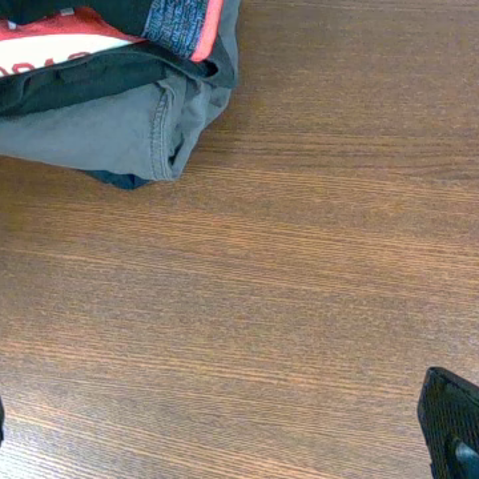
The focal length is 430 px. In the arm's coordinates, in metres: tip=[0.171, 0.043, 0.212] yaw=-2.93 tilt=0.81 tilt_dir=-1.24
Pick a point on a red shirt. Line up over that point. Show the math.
Red shirt: pixel (33, 57)
Where the gripper would land: (253, 394)
Offset right in the image ≈ -0.142 m
Offset up in the image ≈ 0.219 m
Image right, in the arm's axes = (cos(yaw), sin(yaw)) = (cos(-2.93), sin(-2.93)) = (-0.978, -0.210)
Image up, in the arm's axes = (-sin(yaw), cos(yaw)) = (0.210, -0.978)
Move = offset right × image right + offset up × image up = -0.142 × (-0.978, -0.210) + 0.219 × (0.210, -0.978) = (0.185, -0.184) m
New position = tip + move = (0.171, 0.043) + (0.185, -0.184) = (0.356, -0.141) m
Length of the move = √(0.185² + (-0.184)²) = 0.261 m
Already lined up (within 0.02 m)? 0.261 ≥ 0.02, so no
